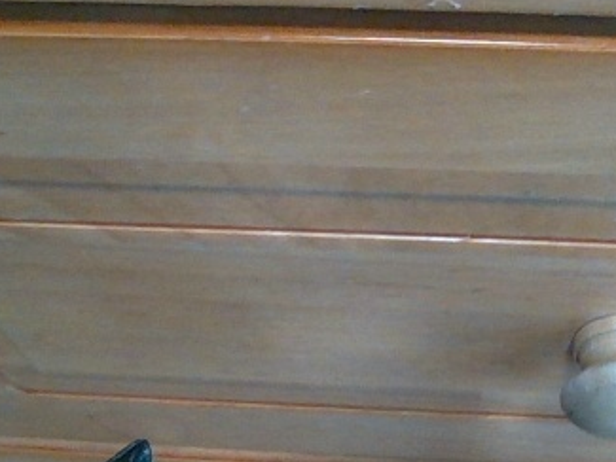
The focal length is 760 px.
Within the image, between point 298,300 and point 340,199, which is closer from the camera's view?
point 340,199

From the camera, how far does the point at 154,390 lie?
0.617 feet

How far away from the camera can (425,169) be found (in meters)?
0.115

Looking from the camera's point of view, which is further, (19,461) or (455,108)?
(19,461)

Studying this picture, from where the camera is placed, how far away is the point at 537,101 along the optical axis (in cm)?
10.2

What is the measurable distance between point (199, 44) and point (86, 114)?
2.3 cm

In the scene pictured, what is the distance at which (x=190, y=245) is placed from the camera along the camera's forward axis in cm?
13.7

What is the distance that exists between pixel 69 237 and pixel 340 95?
0.204 feet

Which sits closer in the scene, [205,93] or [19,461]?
[205,93]

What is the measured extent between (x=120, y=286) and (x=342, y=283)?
0.145 feet

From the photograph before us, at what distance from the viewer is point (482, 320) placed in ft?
0.474

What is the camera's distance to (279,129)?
0.113 metres

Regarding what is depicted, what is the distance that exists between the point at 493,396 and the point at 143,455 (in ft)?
0.319

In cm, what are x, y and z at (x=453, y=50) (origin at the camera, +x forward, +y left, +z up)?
(9.9, -1.9, 2.3)

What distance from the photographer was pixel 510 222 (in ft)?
0.400

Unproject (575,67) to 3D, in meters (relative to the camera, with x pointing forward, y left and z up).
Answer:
(0.097, -0.035, 0.021)

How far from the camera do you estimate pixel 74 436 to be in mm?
217
